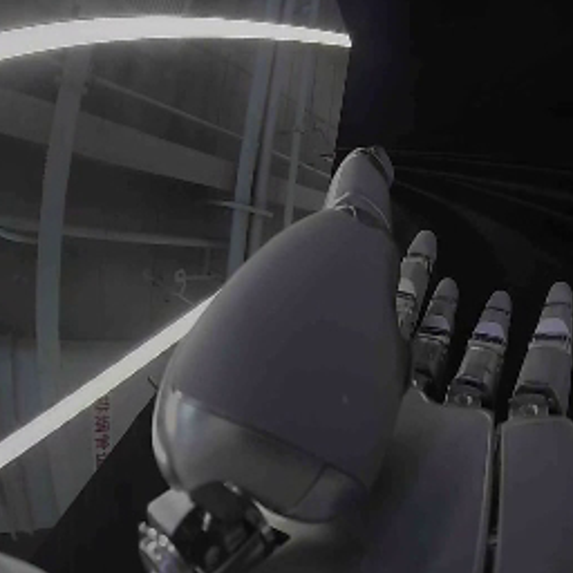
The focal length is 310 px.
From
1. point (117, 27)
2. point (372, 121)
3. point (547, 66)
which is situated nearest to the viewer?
point (547, 66)

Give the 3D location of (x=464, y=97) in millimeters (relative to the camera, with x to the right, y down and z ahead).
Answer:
(775, -640, 1072)

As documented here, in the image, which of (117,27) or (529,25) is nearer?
(529,25)

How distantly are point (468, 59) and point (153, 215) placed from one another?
7.222 ft

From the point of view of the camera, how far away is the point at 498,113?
37.66 inches

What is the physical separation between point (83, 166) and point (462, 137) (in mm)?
2262

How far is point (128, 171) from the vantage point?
6.574 feet

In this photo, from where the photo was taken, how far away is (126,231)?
2.107 m

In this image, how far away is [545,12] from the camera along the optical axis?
2.223 ft

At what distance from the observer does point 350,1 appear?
1.321m

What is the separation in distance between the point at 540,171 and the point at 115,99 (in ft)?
8.090

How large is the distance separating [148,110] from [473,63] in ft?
6.902

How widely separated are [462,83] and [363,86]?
2.116 ft

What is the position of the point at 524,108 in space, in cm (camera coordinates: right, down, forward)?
(92.3, -51.6, 86.0)

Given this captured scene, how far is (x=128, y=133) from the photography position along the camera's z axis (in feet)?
6.173

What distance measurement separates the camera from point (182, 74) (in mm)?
2055

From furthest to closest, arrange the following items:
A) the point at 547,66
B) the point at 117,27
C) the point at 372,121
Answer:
the point at 372,121
the point at 117,27
the point at 547,66

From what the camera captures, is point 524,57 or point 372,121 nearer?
point 524,57

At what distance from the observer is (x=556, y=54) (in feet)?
2.340

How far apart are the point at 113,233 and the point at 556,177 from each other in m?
2.535

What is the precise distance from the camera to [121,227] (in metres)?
2.080

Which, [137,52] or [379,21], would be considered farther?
[137,52]

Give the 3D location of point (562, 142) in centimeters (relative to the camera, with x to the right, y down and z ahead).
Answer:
(99.4, -36.7, 75.4)
